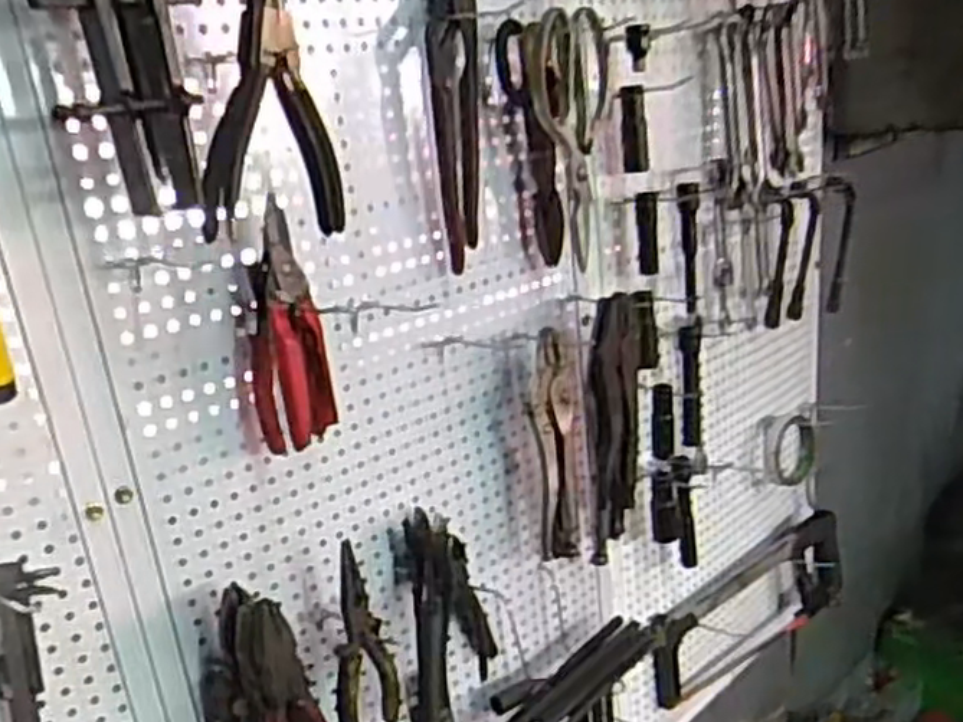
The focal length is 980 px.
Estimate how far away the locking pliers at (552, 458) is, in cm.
87.1
